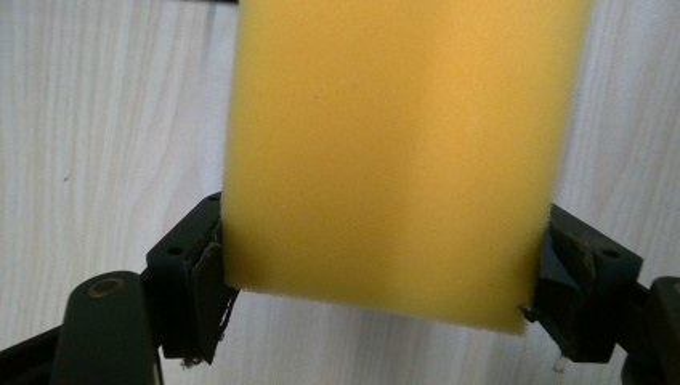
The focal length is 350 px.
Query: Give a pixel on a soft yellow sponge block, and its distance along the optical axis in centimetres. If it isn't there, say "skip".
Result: x=396, y=151, 6.9 cm
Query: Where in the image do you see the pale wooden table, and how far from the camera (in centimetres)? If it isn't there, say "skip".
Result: x=97, y=127, 16.6 cm
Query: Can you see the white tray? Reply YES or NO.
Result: NO.
